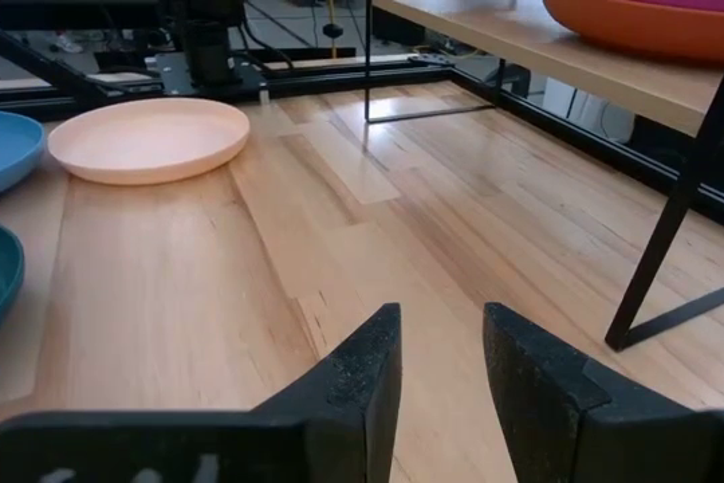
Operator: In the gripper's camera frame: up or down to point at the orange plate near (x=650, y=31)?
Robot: Up.
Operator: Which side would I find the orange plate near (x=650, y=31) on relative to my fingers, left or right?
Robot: Right.
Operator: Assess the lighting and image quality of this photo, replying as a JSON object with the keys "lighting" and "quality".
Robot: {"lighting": "fairly bright, with soft reflections on the wooden surface", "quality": "slightly soft, but the main objects are clear"}
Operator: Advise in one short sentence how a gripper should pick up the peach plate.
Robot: Pinch it gently by its raised rim and keep it level while lifting.
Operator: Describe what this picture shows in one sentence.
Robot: A black two-fingered gripper is held over a light wood-grain surface with a peach plate and parts of blue and teal dishes on the left, and a raised wooden shelf on black metal legs holding an orange dish on the right.
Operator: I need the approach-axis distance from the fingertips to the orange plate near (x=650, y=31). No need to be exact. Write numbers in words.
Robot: Seventeen centimetres.
